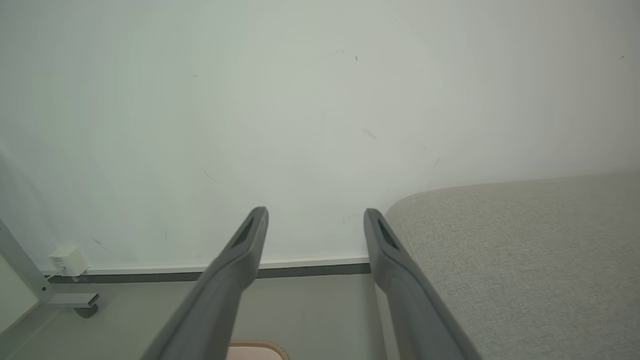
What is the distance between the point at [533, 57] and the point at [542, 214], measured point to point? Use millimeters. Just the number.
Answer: 362
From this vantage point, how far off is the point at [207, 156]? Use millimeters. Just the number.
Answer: 624
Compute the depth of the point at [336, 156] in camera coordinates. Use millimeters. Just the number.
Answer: 596
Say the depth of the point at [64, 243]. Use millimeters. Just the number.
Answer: 810
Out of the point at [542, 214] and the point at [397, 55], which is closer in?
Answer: point at [542, 214]
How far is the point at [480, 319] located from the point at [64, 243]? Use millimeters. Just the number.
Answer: 1192
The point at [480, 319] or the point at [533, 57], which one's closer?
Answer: point at [480, 319]
